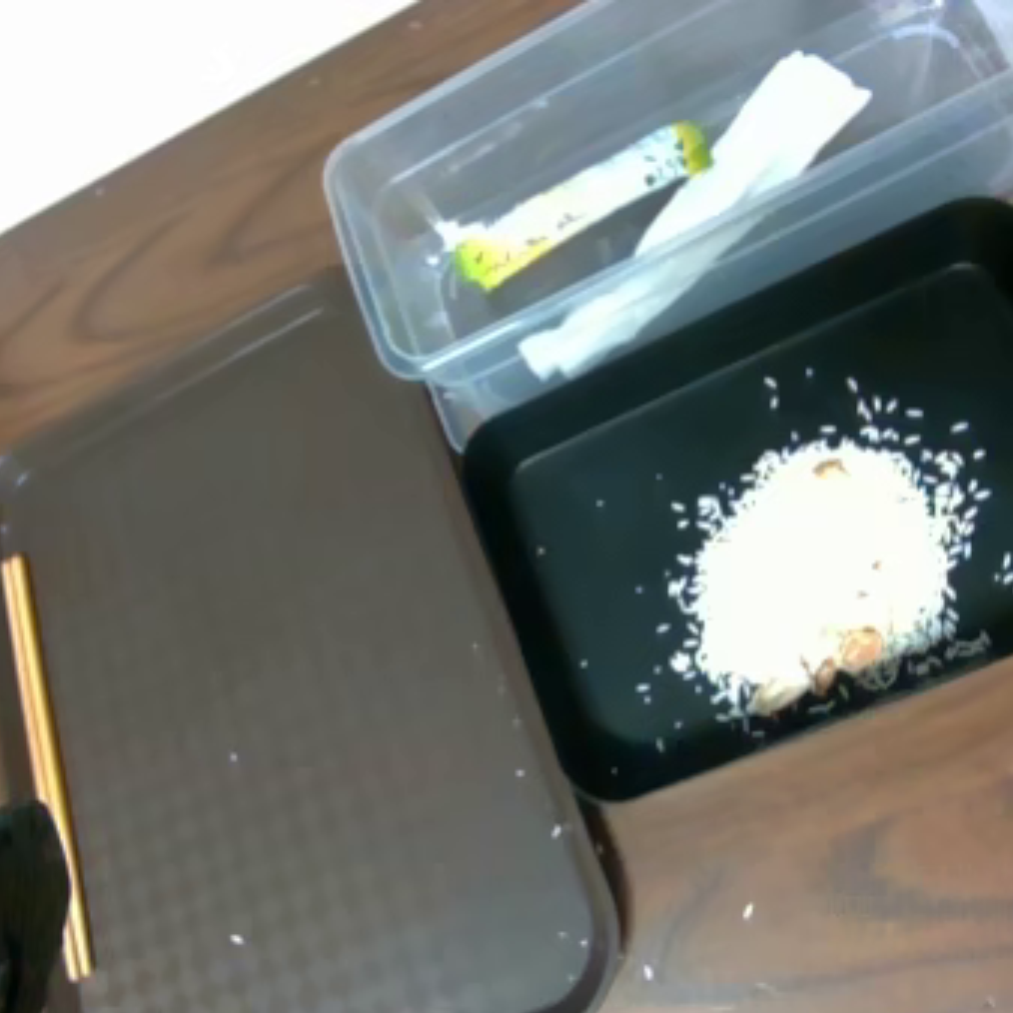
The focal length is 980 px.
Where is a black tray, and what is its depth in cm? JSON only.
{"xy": [936, 316], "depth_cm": 44.5}
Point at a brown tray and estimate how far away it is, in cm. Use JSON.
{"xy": [343, 924], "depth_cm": 46.2}
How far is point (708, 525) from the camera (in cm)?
45.4
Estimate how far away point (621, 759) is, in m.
0.44
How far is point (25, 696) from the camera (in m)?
0.55
